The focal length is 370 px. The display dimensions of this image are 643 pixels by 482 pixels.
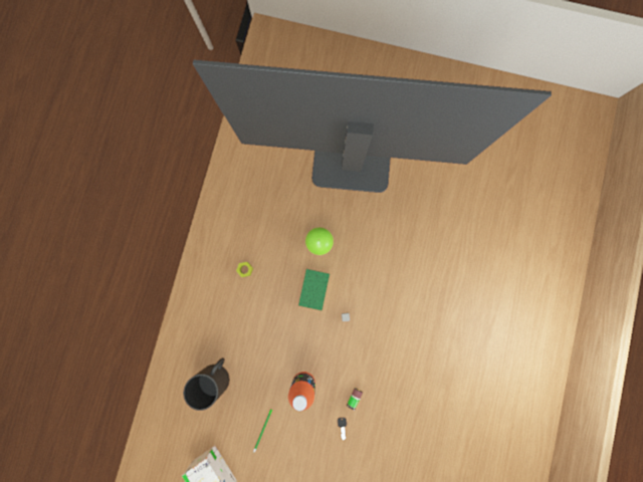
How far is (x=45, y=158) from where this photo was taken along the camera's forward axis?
6.492 feet

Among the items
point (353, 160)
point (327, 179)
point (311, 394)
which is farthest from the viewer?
point (327, 179)

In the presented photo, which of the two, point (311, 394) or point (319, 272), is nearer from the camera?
point (311, 394)

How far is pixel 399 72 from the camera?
110.4 cm

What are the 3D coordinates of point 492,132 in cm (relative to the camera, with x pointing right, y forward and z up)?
(36.0, 78.4, 22.9)

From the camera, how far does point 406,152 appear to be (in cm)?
94.8

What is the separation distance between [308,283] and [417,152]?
1.455 ft

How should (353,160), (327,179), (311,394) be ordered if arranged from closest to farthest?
1. (311,394)
2. (353,160)
3. (327,179)

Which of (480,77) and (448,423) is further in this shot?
(480,77)

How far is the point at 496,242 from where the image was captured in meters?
1.049

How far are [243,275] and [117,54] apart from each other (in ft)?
5.761

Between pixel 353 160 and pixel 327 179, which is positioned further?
pixel 327 179

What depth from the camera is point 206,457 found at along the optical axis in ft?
3.056

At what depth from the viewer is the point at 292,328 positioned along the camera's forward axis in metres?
1.028

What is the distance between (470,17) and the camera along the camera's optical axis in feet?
3.077

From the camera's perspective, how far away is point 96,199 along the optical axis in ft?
6.407

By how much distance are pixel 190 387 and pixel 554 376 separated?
96.4 centimetres

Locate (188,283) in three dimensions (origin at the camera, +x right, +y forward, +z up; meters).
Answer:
(-0.373, 1.044, -0.120)

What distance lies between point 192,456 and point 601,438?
100.2 cm

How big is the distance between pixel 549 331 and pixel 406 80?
2.656ft

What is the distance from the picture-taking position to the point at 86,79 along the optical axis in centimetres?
202.3

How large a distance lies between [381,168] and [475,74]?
0.404m

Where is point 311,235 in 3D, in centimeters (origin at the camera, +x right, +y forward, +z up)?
(-2.5, 99.0, 1.5)
